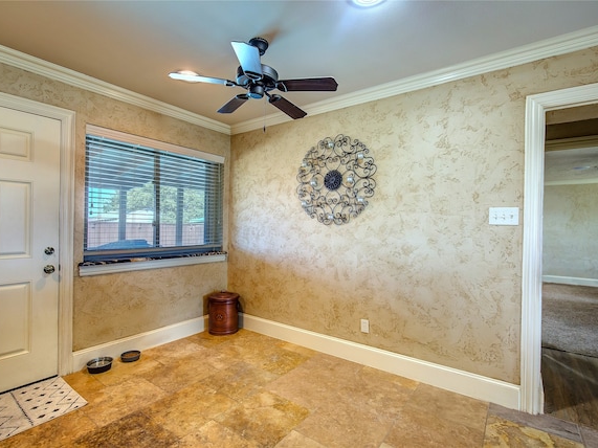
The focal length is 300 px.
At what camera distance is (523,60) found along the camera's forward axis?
2.16m

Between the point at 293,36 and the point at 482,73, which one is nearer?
the point at 293,36

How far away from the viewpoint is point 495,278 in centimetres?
227

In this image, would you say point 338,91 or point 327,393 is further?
point 338,91

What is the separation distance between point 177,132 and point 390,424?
3254 mm

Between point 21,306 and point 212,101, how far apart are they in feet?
7.73

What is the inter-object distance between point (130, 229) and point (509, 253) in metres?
3.24

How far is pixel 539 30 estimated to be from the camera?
192 cm

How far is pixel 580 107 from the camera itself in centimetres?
216

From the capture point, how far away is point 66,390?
220cm

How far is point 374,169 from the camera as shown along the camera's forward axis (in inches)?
109

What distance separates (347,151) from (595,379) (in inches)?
111

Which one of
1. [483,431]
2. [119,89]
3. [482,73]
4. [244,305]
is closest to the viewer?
[483,431]

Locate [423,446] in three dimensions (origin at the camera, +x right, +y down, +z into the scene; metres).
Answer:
(0.72, 1.28, 1.78)

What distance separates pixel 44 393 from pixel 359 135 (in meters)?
3.28

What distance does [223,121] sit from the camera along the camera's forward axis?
3.64 meters

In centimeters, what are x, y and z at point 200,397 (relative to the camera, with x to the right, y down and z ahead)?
(-72, 127, 219)

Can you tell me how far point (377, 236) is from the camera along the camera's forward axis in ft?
9.07

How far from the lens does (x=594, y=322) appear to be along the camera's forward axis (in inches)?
165

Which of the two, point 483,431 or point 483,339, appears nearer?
point 483,431

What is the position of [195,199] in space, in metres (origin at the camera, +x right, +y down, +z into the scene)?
(-1.22, -0.29, 3.52)

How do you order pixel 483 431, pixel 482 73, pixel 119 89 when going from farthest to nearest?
pixel 119 89, pixel 482 73, pixel 483 431

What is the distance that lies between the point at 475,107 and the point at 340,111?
3.76 ft
